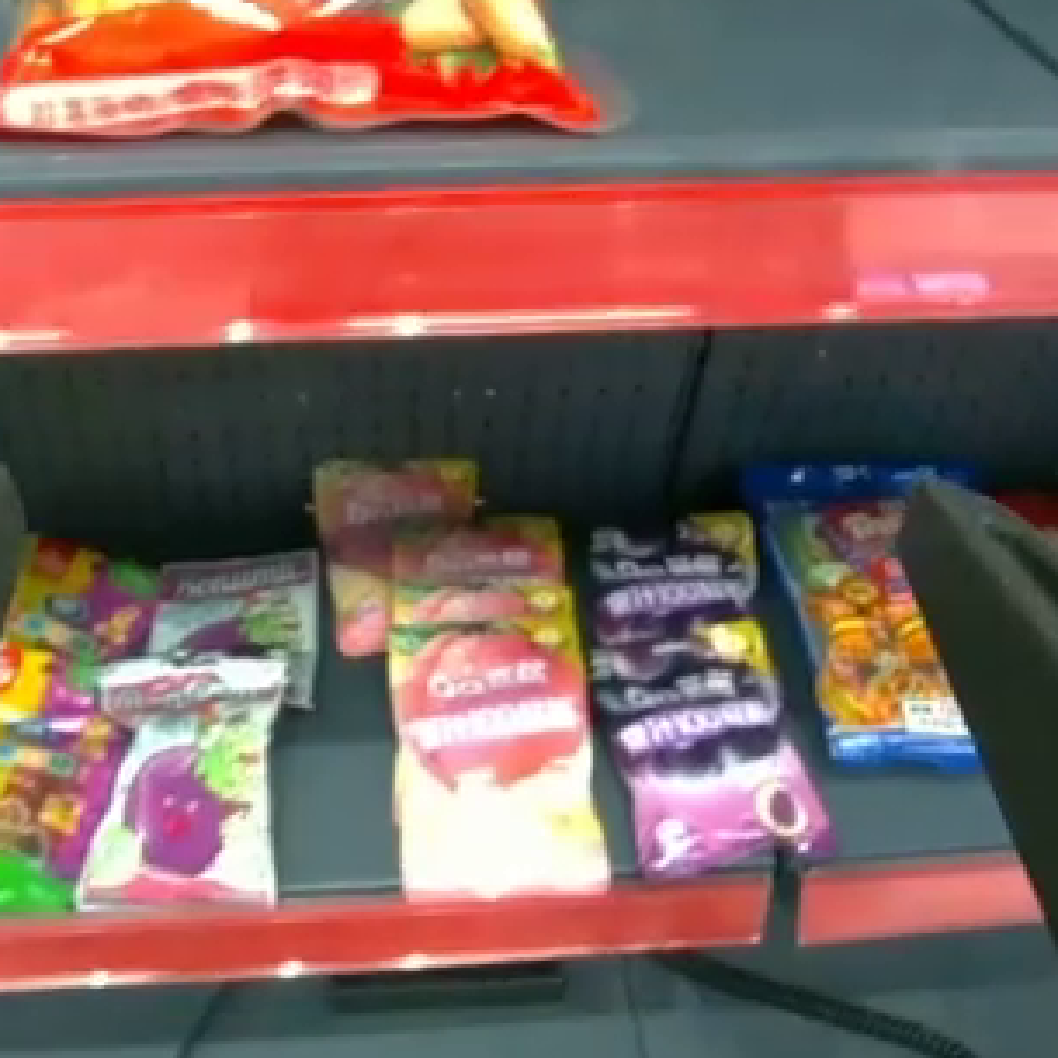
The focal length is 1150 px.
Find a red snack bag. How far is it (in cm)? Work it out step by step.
Location: (202, 22)
Edges: (19, 27), (546, 27)
Size in the image = 546 - 19 = 527 px
Physical size ≈ 15.2 cm
Distance = focal length * physical size / size in the image = 1150 * 15.2 / 527 = 33.2 cm
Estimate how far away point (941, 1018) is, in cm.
96.9
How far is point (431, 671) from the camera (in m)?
0.67
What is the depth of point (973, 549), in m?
0.11
